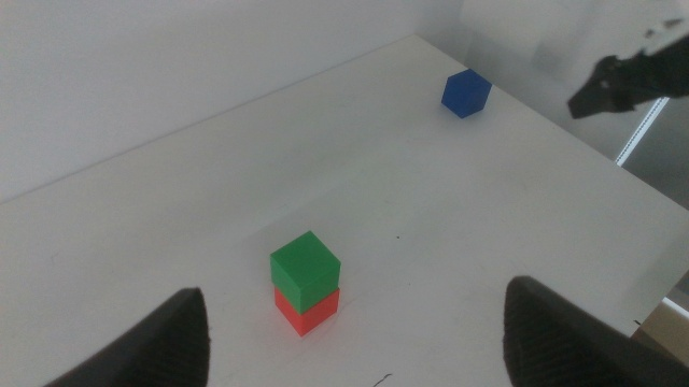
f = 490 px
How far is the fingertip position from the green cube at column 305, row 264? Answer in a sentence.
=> Right now, the green cube at column 305, row 264 is 35.5 cm from the gripper tips.
